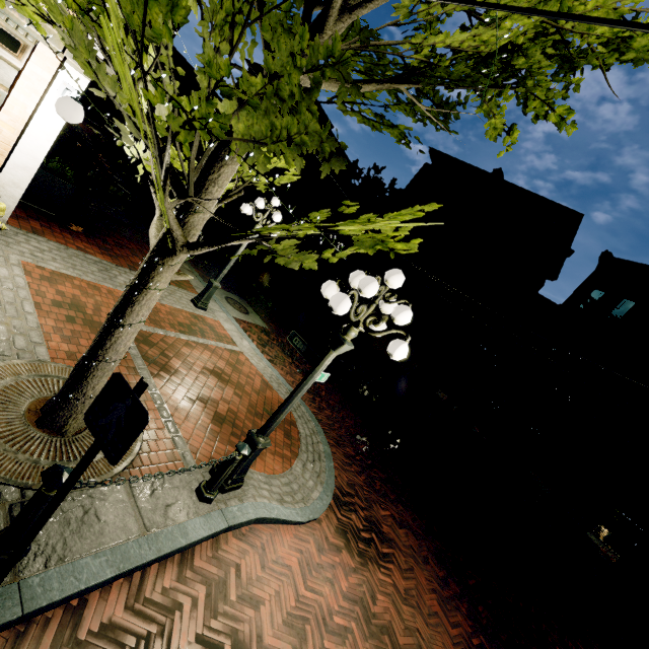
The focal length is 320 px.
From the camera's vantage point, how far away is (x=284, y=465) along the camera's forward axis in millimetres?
5965

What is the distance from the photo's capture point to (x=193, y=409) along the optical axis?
5.35 metres

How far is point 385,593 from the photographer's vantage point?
5.08 m

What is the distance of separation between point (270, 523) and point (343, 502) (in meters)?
2.16

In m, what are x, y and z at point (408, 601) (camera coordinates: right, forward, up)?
(1.36, 5.28, -4.51)

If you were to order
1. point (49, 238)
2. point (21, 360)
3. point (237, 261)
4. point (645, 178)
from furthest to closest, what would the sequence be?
point (645, 178)
point (237, 261)
point (49, 238)
point (21, 360)

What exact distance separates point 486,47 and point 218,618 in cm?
608

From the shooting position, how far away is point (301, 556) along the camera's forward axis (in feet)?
14.9

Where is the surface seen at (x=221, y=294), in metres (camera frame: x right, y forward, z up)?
(-3.78, 11.93, 1.10)

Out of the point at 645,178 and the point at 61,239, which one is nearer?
the point at 61,239

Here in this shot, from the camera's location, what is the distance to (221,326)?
30.1 feet

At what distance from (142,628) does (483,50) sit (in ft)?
19.8

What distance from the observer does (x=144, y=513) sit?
3412mm

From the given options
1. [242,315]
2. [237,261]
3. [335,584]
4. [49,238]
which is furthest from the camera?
[237,261]

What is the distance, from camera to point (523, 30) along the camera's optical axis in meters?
2.84

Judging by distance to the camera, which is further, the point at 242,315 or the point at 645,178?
the point at 645,178

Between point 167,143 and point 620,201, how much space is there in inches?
3902

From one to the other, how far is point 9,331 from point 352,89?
4.96 meters

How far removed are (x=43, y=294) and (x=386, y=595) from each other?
23.7 ft

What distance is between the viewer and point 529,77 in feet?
10.9

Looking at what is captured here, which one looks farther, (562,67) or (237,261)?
(237,261)

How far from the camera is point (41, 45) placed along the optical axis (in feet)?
13.7

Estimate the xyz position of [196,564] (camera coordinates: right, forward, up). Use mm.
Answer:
(-1375, 3479, -2571)
